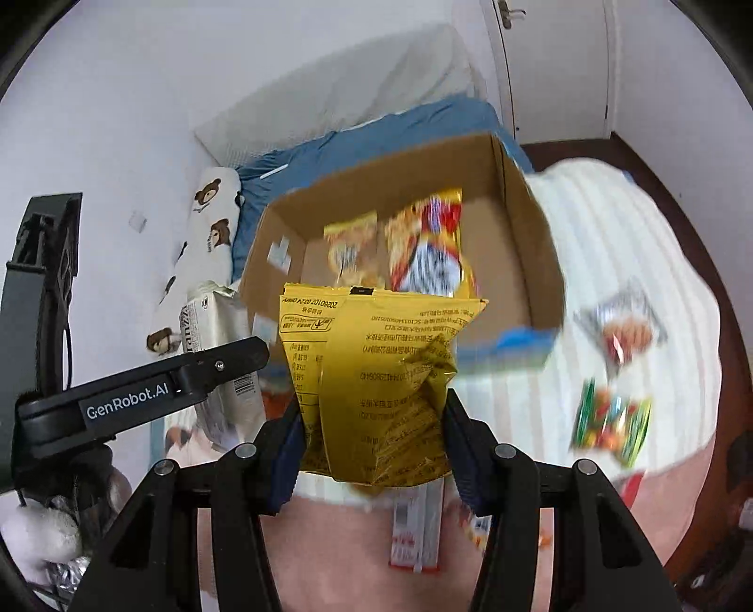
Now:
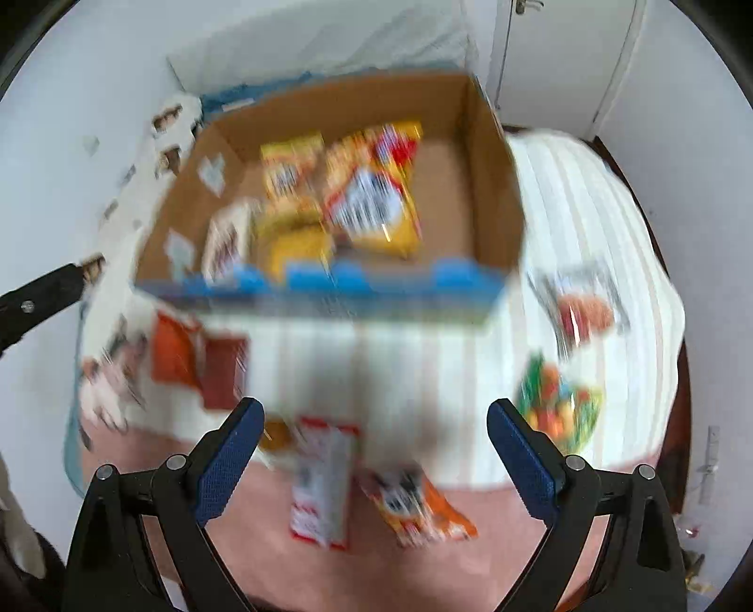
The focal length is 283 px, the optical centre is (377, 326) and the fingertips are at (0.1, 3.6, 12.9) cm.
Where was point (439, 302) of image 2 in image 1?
[504, 357]
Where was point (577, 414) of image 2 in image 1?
[628, 426]
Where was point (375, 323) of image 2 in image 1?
[454, 378]
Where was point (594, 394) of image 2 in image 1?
[642, 406]
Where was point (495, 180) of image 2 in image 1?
[533, 235]
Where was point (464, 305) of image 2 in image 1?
[525, 355]
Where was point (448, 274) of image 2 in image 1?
[510, 337]
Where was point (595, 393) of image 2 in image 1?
[643, 405]
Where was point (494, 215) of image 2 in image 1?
[538, 269]
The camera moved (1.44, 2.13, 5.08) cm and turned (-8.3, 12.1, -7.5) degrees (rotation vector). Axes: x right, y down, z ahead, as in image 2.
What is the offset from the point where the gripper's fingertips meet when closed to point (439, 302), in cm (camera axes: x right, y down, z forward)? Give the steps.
Match in image 1: (504, 357)
Lens distortion: too large to triangulate
Estimated depth ≈ 19.2 cm
Right of the camera = (x − centre x) × depth ÷ focal length = (439 − 377) × 19.2 ÷ 283 = 4.2 cm
Down from the camera = (y − centre y) × depth ÷ focal length = (302 − 326) × 19.2 ÷ 283 = -1.6 cm
Offset = (right, down, depth) − fingertips = (4.2, -1.6, 19.2) − (0.1, 3.6, 12.9) = (4.1, -5.2, 6.3) cm
Would the fingertips close on that exact spot? no
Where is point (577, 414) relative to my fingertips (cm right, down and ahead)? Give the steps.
Match in image 1: (628, 426)
Lens distortion: too large to triangulate
Estimated depth ≈ 20.0 cm
Right of the camera ≈ 18.0 cm
Down from the camera ≈ 7.9 cm
Offset = (right, down, depth) − fingertips = (18.0, 7.9, 20.0) − (0.1, 3.6, 12.9) = (17.9, 4.3, 7.1) cm
Would the fingertips close on that exact spot? no
